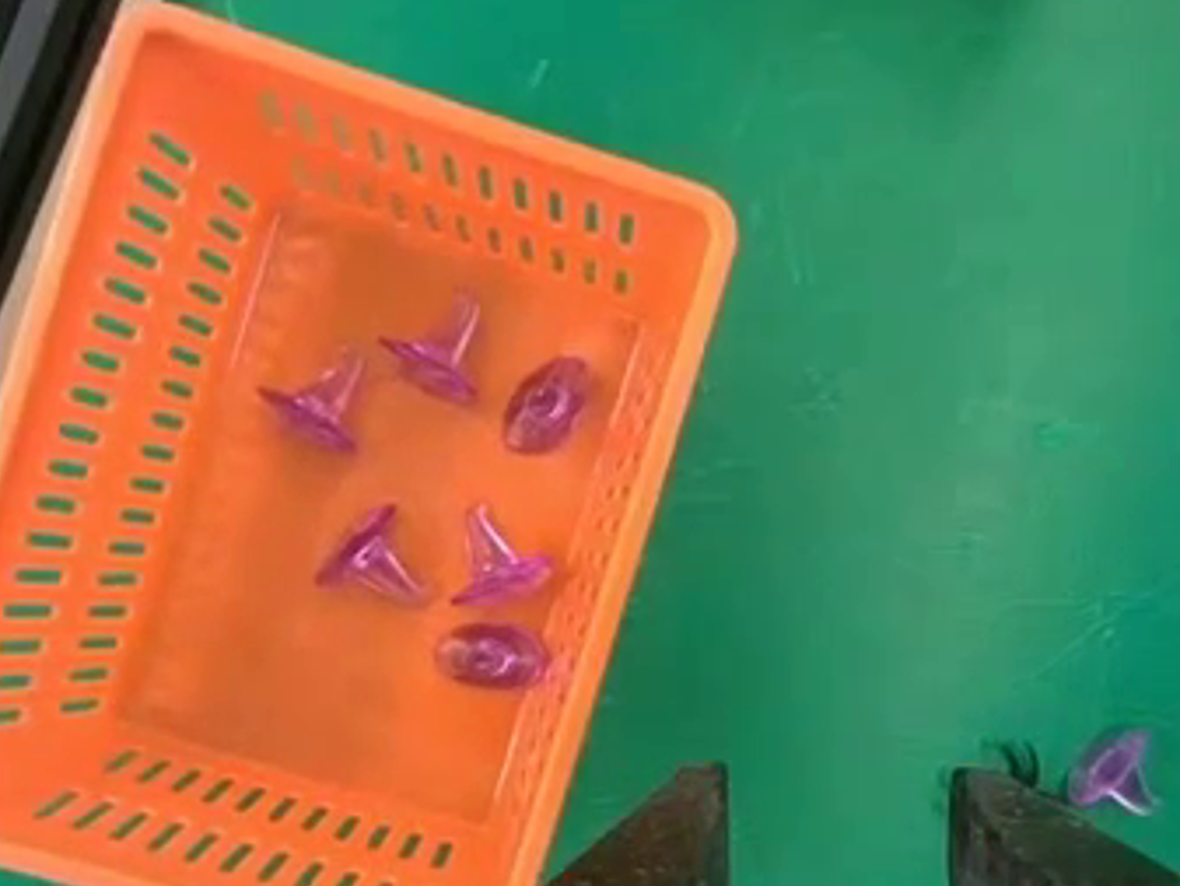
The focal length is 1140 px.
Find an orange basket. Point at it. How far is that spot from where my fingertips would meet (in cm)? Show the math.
Where the fingertips would meet: pixel (846, 814), depth: about 11.0 cm
Orange basket: pixel (85, 733), depth: about 23.6 cm
Forward = object depth - fingertip depth = 23.6 - 11.0 = 12.6 cm
Right of the fingertips: about -14.7 cm
Down from the fingertips: about 0.6 cm
Distance = sqrt(forward^2 + right^2 + down^2) = sqrt(12.6^2 + (-14.7)^2 + 0.6^2) = 19.4 cm
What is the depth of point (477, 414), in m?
0.252
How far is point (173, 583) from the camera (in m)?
0.246
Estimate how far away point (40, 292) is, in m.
0.194
